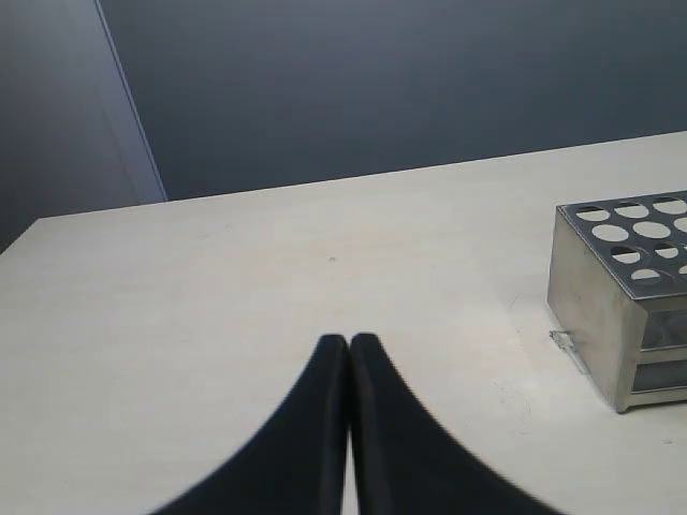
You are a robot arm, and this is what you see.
**Is the gripper currently to the right of the rack @ 601,311, so that it must move left? Answer yes or no.**
No.

**how far is the rack @ 601,311 in front of gripper along the direction its pointing
[inches] Just the number.**
8

